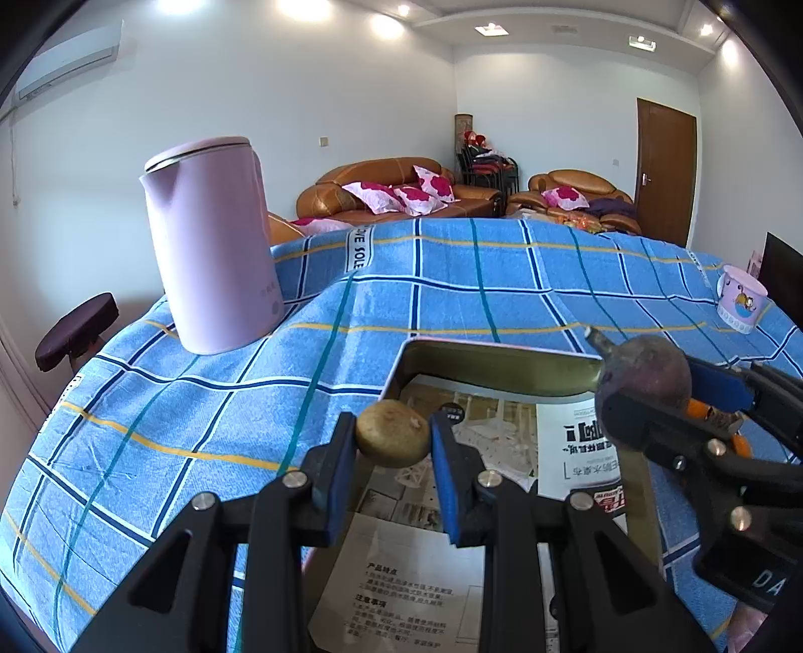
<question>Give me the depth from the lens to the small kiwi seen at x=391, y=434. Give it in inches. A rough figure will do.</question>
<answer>I'd estimate 4in.</answer>
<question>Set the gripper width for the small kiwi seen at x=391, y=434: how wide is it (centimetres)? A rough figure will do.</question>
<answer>I'd put it at 3cm.</answer>
